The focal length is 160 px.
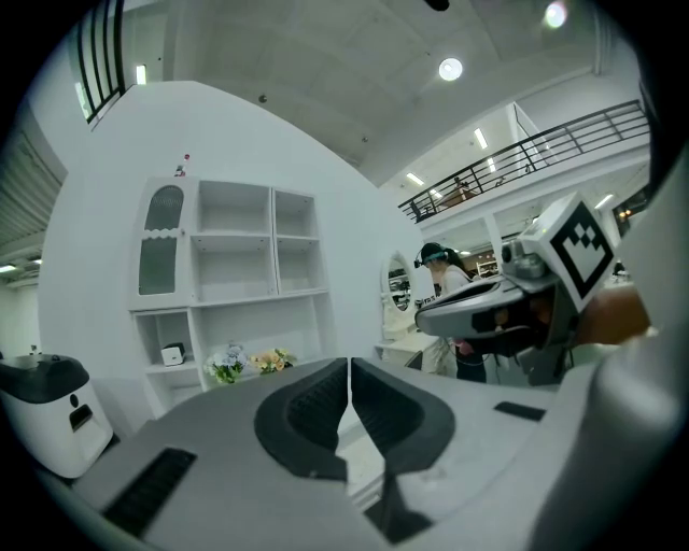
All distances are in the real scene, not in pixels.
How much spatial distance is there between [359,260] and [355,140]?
4664mm

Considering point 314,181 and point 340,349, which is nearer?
point 340,349

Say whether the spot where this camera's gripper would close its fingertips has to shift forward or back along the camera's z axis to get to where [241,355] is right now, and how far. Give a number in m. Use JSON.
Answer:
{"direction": "forward", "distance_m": 0.517}

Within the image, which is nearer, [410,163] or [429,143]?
[429,143]

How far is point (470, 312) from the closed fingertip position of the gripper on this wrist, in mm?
99

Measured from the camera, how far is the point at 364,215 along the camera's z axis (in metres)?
1.620

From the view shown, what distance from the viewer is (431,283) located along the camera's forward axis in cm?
216.5

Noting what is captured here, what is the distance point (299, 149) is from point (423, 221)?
382.7 centimetres

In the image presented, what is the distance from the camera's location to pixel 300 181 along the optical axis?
48.56 inches

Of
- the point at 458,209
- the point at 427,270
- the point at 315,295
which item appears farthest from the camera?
the point at 458,209

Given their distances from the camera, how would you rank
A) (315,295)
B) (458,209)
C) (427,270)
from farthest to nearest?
(458,209)
(427,270)
(315,295)

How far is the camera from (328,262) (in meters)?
1.252

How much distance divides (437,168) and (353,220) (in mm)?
5241

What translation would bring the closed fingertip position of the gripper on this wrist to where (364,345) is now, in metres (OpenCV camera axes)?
(0.144, 0.540, 1.196)

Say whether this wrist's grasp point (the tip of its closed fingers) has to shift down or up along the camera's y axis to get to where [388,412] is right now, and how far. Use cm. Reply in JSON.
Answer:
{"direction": "down", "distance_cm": 1.7}

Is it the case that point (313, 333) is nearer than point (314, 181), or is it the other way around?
point (313, 333)

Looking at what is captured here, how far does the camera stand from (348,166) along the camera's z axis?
5.474 feet

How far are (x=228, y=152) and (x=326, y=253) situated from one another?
112.6 centimetres

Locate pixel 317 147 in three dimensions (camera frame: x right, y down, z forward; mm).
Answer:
(-313, -1370, 1445)

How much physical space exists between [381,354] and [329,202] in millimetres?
1465

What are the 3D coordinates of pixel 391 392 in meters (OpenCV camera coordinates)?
(0.021, 0.056, 0.066)

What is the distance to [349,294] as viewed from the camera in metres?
1.313

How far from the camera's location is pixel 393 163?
4357 millimetres

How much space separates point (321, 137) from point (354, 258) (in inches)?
173.54

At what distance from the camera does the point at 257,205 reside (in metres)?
0.954

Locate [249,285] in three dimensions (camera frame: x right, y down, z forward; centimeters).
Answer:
(-58.9, 5.7, 89.4)

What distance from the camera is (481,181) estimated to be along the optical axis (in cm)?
292.9
